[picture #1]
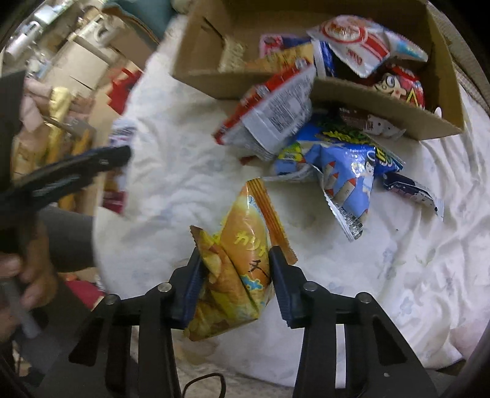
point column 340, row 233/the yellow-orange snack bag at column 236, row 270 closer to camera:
The yellow-orange snack bag at column 236, row 270
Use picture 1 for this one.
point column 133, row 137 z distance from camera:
6 in
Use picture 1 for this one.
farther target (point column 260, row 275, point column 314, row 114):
Point column 314, row 114
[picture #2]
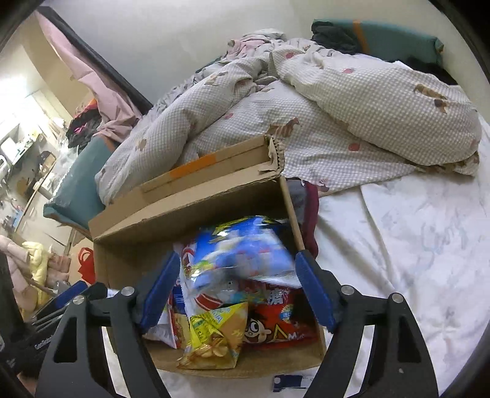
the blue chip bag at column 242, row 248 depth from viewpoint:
6 in
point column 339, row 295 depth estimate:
3 in
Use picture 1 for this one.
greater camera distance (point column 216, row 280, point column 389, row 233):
Point column 389, row 233
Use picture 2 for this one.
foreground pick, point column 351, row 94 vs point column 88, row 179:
Point column 351, row 94
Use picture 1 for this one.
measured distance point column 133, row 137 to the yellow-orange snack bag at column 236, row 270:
6 in
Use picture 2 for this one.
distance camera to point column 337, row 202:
10 in
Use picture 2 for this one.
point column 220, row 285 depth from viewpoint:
7 in
